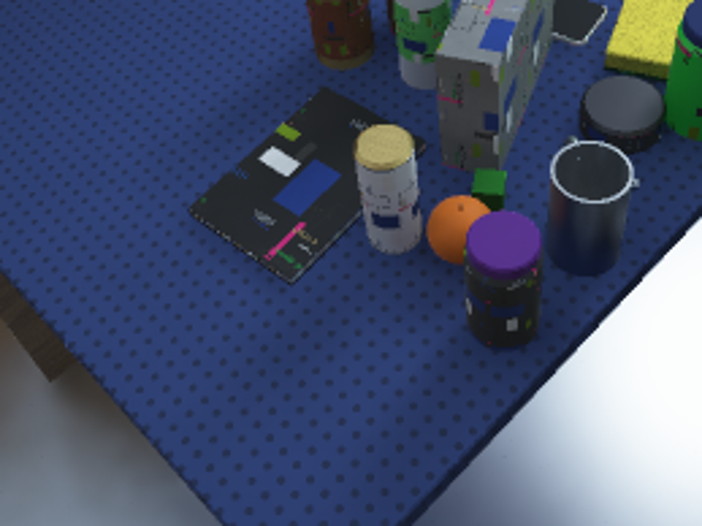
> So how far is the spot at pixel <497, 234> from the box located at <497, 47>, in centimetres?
18.7 cm.
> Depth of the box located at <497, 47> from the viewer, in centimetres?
83.2 cm.
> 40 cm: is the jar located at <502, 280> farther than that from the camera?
Yes.
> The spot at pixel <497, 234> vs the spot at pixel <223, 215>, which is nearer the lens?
The spot at pixel <497, 234>.
